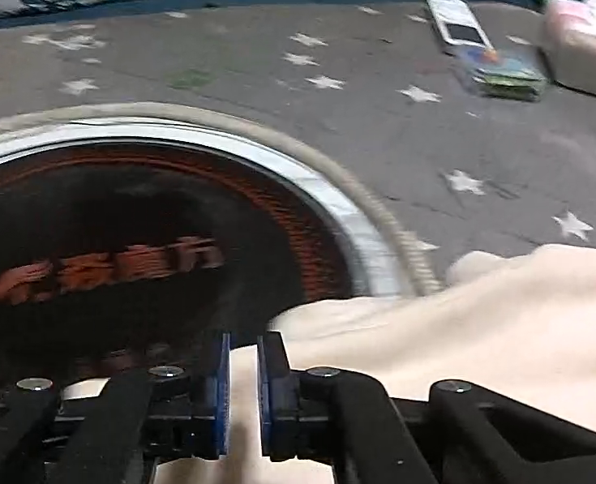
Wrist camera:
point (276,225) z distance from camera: 0.30 m
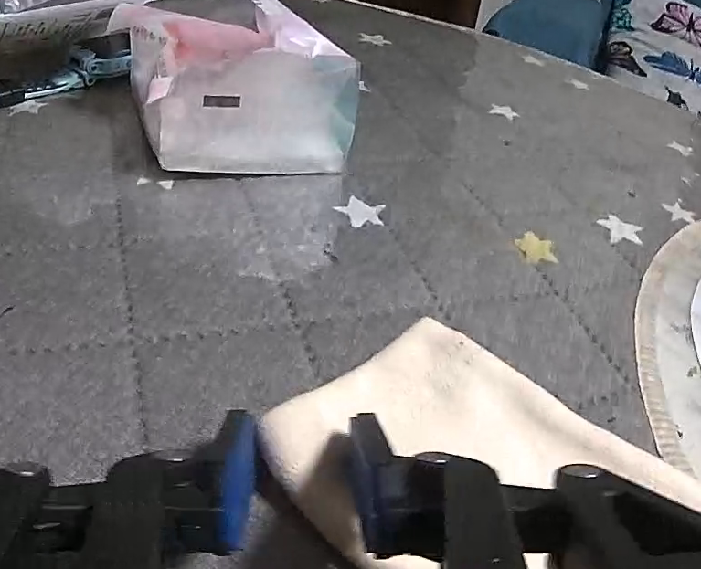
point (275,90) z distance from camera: 0.28 m
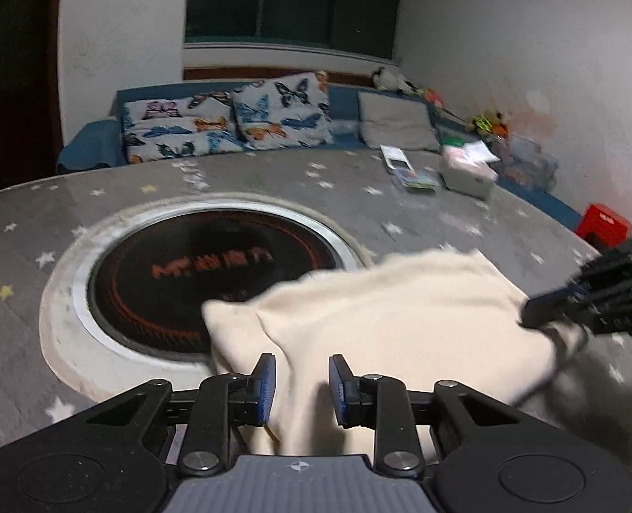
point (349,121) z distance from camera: 2.25 m
